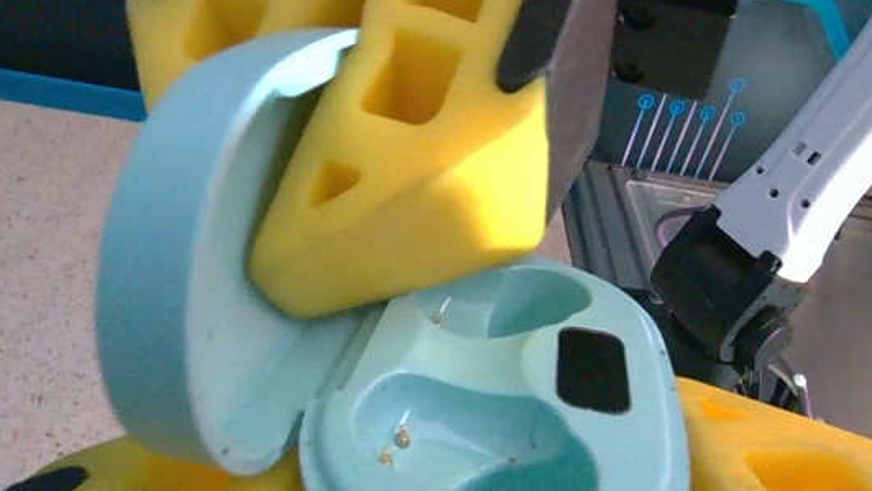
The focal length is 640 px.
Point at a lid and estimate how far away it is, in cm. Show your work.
Location: (214, 376)
Edge pixels: (219, 55), (243, 473)
Span in pixels = √((243 - 219)² + (473 - 55)²) = 419 px
True span ≈ 3.8 cm
Distance = focal length × true span / span in pixels = 640 × 3.8 / 419 = 5.8 cm
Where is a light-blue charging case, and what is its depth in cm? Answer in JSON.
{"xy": [483, 421], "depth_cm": 6.8}
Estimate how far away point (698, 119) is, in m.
0.708
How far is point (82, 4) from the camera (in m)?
0.631
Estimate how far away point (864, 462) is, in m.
0.063
